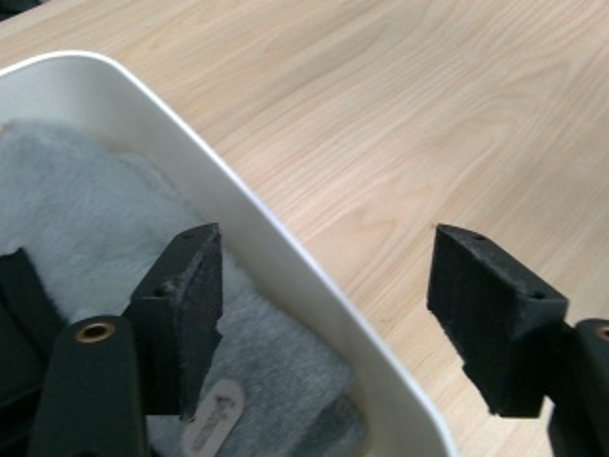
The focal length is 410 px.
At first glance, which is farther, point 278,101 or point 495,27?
point 495,27

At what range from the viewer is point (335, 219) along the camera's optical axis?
284mm

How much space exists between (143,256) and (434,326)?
0.570 ft

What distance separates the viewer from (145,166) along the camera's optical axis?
242 millimetres

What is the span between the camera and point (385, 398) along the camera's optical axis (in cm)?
16.2

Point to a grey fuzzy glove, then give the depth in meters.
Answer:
(88, 219), 0.194 meters

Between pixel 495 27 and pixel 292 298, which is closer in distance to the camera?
pixel 292 298

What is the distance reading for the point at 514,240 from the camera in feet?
0.936

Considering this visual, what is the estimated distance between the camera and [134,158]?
244 millimetres

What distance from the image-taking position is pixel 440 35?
0.379 m

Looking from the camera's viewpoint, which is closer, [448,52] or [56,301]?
[56,301]

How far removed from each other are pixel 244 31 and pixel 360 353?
12.32 inches

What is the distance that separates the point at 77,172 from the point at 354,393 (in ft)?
0.560

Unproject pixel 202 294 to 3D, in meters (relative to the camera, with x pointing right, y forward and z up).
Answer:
(-0.021, 0.084, -0.014)

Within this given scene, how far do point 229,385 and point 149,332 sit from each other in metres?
0.100

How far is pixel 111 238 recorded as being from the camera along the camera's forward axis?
19.1 centimetres

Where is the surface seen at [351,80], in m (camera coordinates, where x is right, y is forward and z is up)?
(0.039, 0.346, 0.123)

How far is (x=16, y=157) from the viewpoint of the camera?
0.207 metres
